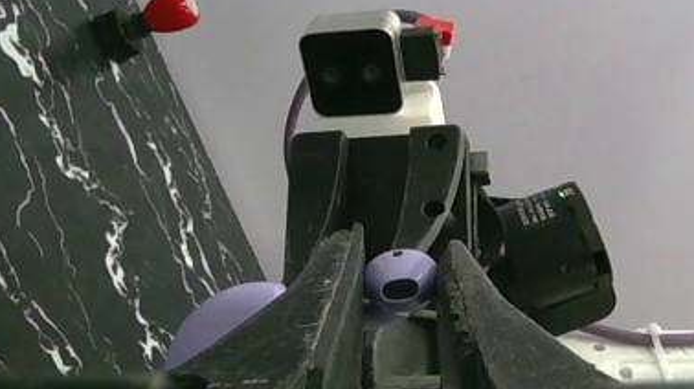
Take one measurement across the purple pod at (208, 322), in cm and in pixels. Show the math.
Real size ~ 3.0 cm
Edge pixels: (167, 353), (263, 282)
Apparent size = sqrt((263 - 167)**2 + (353 - 282)**2) = 119 px
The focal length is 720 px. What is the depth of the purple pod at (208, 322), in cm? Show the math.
Distance from the camera = focal length * real size / apparent size = 720 * 3.0 / 119 = 18.2 cm
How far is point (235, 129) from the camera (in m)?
0.728
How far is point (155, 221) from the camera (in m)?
0.528
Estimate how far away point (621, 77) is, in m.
0.697
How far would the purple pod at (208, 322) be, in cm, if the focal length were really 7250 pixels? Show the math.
Distance from the camera = focal length * real size / apparent size = 7250 * 3.0 / 119 = 182.8 cm
